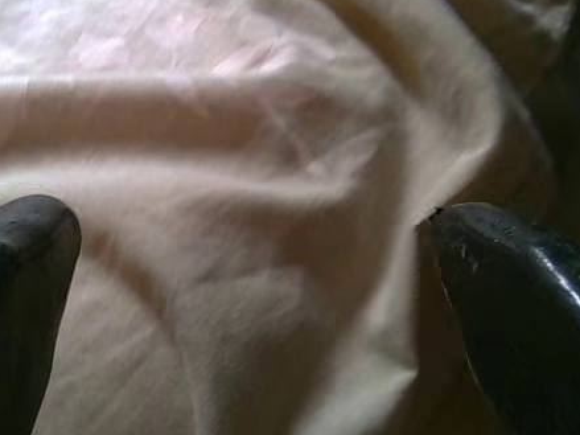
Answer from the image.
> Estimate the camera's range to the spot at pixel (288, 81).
14.9 centimetres
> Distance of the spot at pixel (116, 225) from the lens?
13.1 centimetres
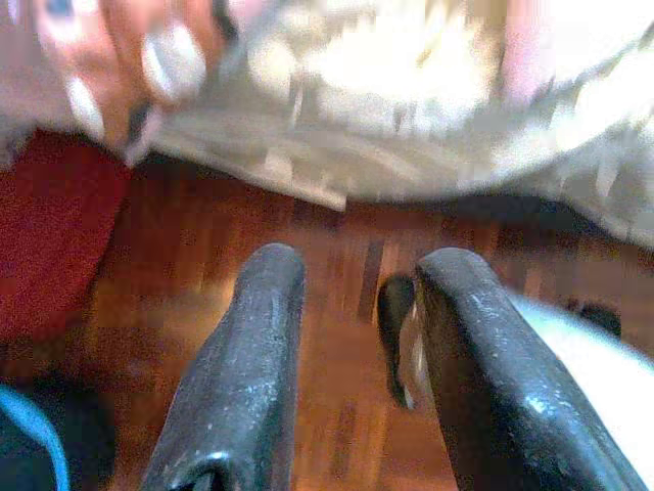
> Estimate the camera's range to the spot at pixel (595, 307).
60.4 centimetres
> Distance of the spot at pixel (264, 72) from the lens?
22.2 centimetres
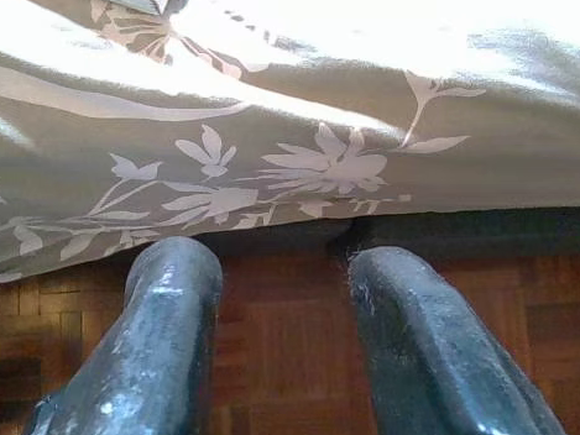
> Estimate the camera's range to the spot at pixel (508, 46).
22.2 centimetres
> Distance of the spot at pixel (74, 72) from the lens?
20.7 centimetres
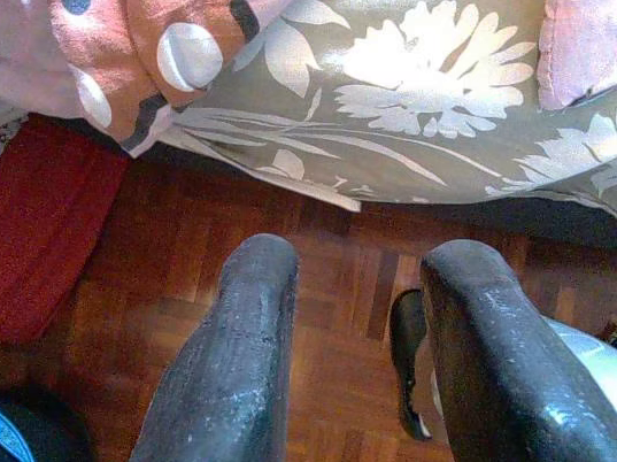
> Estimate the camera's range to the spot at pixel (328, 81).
24.2 centimetres
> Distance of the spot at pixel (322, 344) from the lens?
63.6 centimetres
